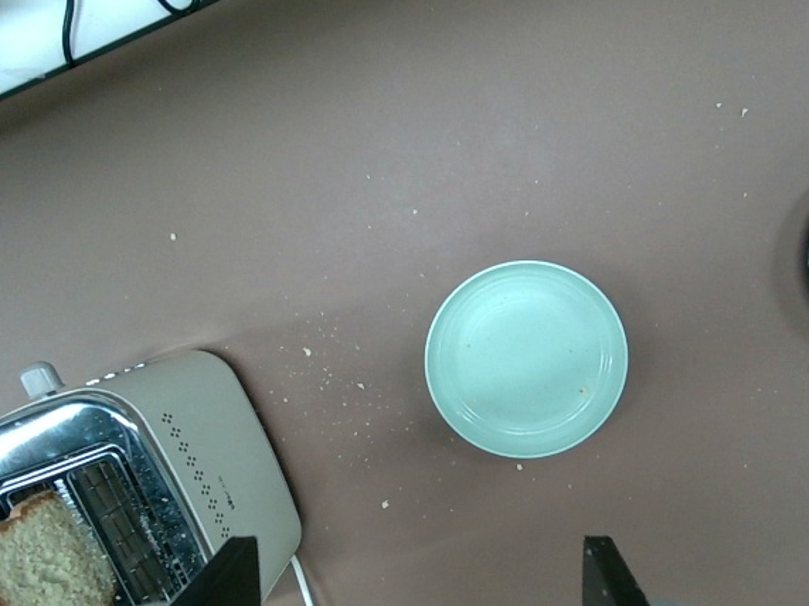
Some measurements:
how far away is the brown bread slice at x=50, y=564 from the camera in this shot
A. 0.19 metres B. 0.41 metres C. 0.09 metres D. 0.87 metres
B.
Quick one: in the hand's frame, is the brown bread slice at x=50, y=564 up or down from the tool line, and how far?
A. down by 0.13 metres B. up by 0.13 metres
A.
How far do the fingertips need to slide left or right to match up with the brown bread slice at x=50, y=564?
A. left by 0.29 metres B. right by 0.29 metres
A.
